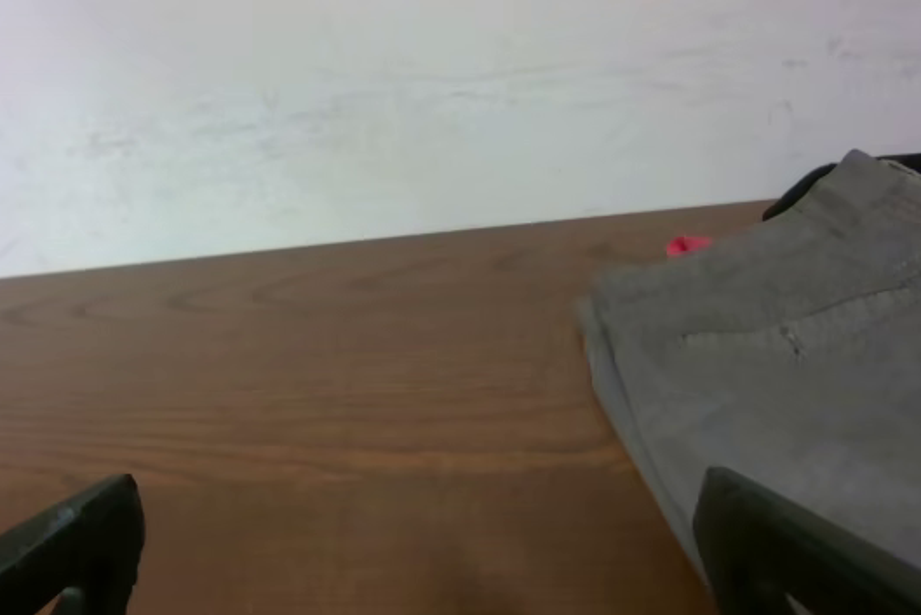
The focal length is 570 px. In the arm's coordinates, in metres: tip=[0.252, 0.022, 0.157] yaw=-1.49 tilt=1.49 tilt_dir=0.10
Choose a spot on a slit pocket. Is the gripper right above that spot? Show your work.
Slit pocket: at (786, 333)
Where the gripper would land: below the image
Offset right in the image ≈ 0.203 m
Offset up in the image ≈ 0.230 m
Image right, in the arm's axes = (cos(yaw), sin(yaw)) = (cos(-1.49), sin(-1.49)) = (0.081, -0.997)
Image up, in the arm's axes = (-sin(yaw), cos(yaw)) = (0.997, 0.081)
Move = offset right × image right + offset up × image up = 0.203 × (0.081, -0.997) + 0.230 × (0.997, 0.081) = (0.246, -0.184) m
New position = tip + move = (0.252, 0.022) + (0.246, -0.184) = (0.498, -0.162) m
Length of the move = √(0.246² + (-0.184)²) = 0.307 m
Lined up (within 0.02 m)? 0.307 ≥ 0.02, so no
